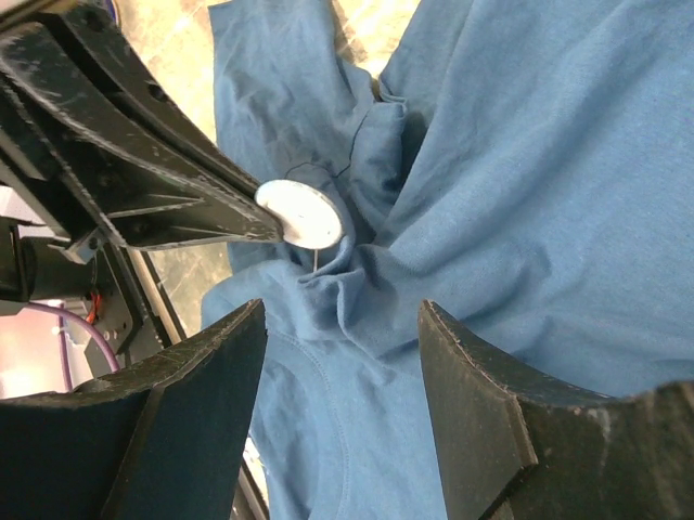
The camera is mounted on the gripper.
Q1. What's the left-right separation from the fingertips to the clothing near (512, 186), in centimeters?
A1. 7.3 to the right

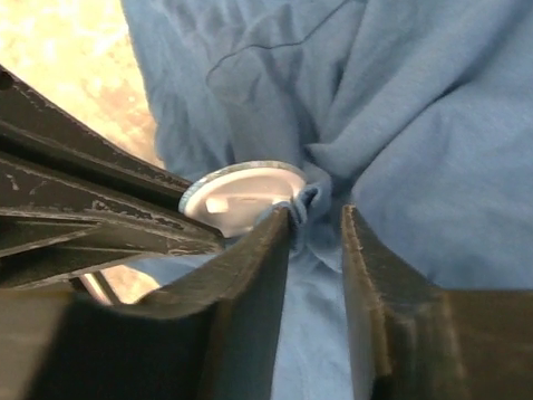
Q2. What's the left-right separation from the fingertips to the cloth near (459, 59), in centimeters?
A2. 5.9 to the right

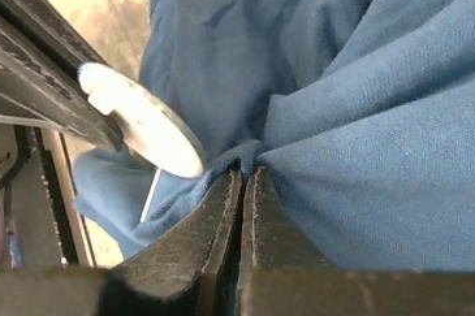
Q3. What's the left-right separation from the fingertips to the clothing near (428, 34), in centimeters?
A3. 5.2 to the right

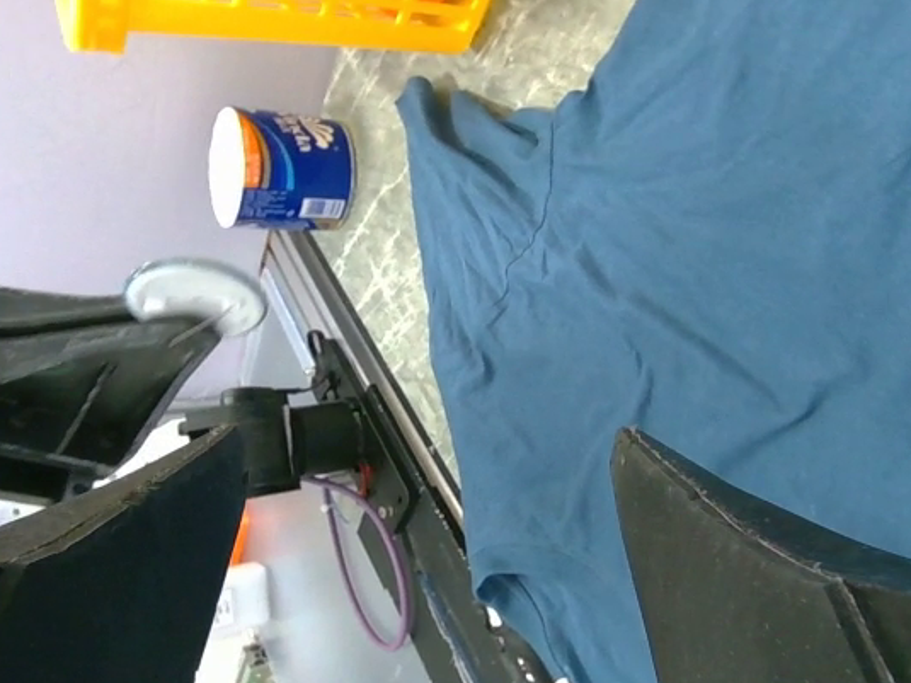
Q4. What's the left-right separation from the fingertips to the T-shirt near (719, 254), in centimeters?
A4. 12.8 to the right

